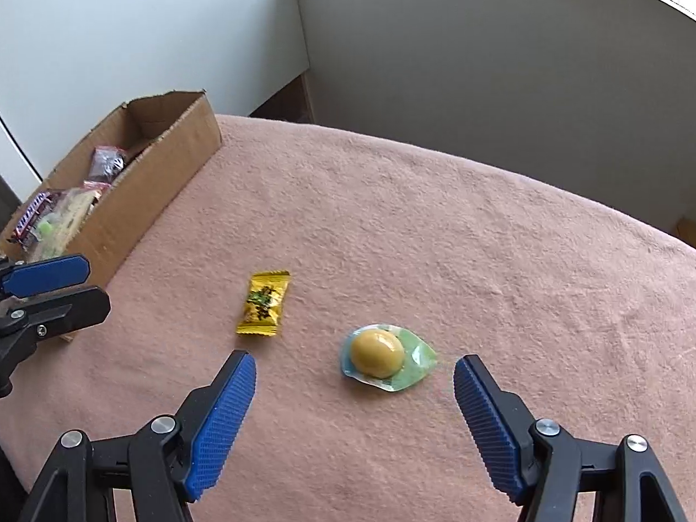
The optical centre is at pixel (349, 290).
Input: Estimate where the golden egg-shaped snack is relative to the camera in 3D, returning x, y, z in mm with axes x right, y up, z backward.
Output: (12, -43, -170)
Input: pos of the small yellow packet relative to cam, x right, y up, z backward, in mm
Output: (-53, -25, -198)
